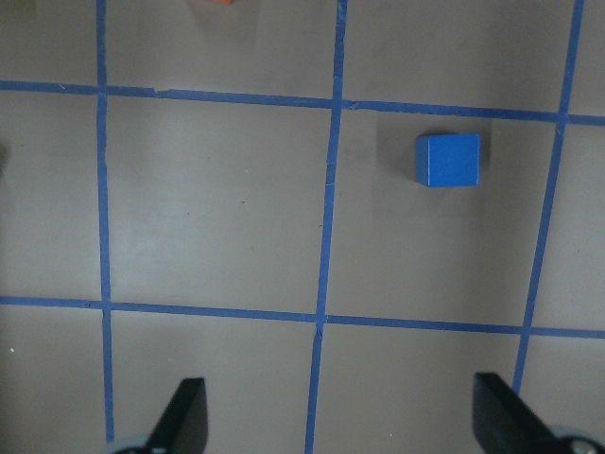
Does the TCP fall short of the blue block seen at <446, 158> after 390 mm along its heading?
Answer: no
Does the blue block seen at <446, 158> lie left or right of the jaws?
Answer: right
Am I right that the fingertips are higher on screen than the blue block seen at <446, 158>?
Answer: no
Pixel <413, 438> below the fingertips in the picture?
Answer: yes
